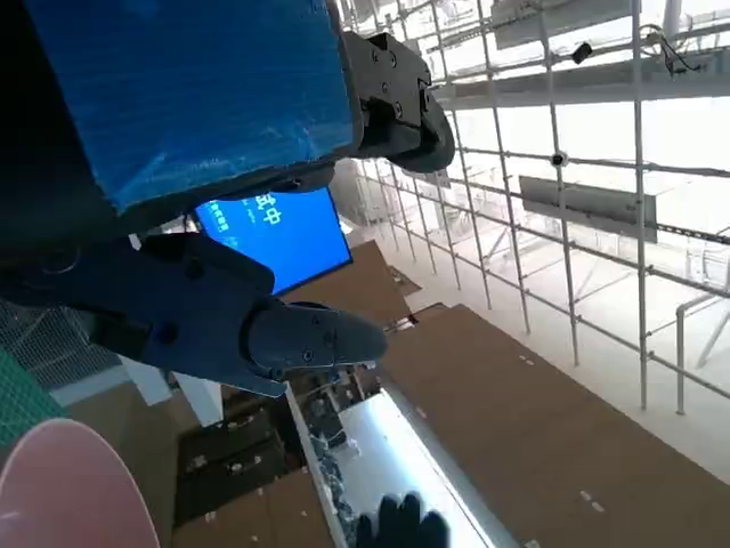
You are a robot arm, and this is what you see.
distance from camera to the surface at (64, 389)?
Around 1.165 m.
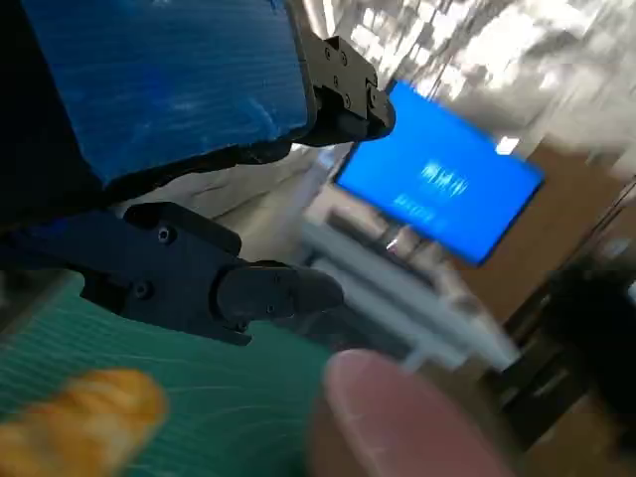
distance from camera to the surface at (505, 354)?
Around 1.071 m.
